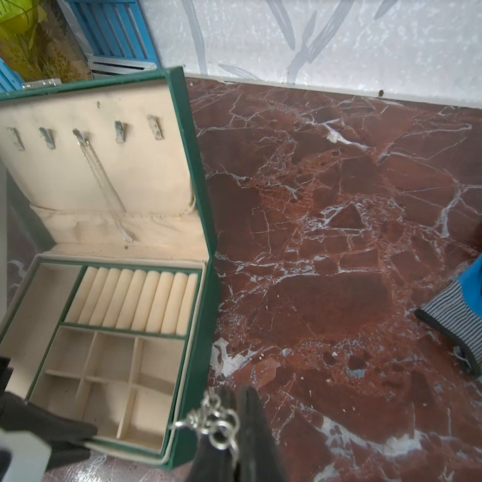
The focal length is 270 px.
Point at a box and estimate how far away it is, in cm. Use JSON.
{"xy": [106, 332], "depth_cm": 27.7}
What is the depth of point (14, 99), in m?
0.239
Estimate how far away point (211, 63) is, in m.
0.587
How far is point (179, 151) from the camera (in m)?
0.237
